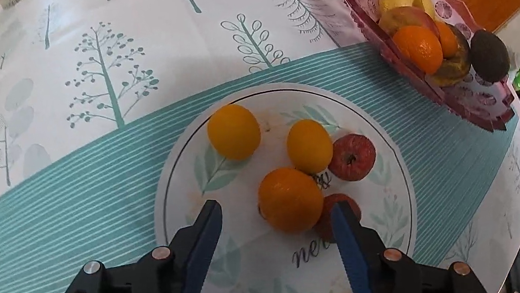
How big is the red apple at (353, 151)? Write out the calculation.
Actual span ≈ 3.2 cm
Endpoints: (347, 180), (358, 134)
Span in pixels = √((358 - 347)² + (180 - 134)²) = 47 px
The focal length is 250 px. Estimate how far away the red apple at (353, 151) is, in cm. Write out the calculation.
Distance from the camera = focal length × actual span / span in pixels = 250 × 3.2 / 47 = 17.0 cm
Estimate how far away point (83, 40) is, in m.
0.169
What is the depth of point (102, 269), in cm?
6.1
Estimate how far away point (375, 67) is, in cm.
22.9
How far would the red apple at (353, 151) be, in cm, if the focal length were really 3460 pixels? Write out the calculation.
Distance from the camera = focal length × actual span / span in pixels = 3460 × 3.2 / 47 = 235.6 cm
